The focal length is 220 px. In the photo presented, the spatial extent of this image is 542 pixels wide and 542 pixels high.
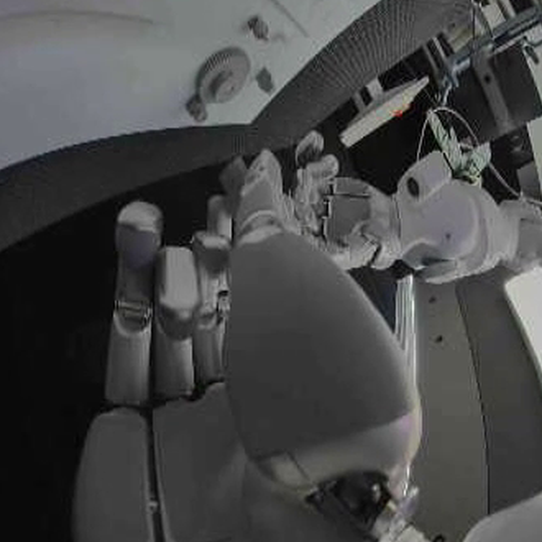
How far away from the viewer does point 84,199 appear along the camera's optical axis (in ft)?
0.679

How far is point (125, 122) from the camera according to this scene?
0.526 ft

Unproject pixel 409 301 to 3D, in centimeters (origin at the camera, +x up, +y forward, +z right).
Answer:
(-30.4, 227.3, 161.3)

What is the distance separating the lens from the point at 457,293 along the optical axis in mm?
1843

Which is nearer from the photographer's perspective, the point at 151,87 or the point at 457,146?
the point at 151,87

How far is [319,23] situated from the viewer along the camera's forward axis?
187 millimetres

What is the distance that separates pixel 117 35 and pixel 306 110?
0.483 m

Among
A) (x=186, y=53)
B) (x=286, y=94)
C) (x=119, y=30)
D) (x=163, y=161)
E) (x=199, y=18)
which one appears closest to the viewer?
(x=119, y=30)

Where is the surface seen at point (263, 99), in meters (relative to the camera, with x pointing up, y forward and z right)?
(0.216, 0.304, -0.010)

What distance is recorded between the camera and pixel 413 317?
2.165m

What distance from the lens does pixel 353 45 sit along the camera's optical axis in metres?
0.282

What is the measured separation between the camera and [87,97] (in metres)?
0.106

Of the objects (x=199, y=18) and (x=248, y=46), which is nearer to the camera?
(x=199, y=18)

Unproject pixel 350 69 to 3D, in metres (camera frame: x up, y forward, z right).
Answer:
(0.343, 0.377, 0.175)

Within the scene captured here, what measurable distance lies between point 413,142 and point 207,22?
2.831 meters

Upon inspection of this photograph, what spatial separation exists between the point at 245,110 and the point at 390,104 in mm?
1262

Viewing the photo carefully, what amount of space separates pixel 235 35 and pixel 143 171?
196 millimetres

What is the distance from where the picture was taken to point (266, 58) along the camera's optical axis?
209mm

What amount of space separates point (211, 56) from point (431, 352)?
251.7 cm

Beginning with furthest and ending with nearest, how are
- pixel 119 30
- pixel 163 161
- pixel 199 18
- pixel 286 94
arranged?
1. pixel 286 94
2. pixel 163 161
3. pixel 199 18
4. pixel 119 30

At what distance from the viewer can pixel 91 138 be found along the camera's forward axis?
14.2 centimetres

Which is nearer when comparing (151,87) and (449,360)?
(151,87)

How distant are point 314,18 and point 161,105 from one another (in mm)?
181
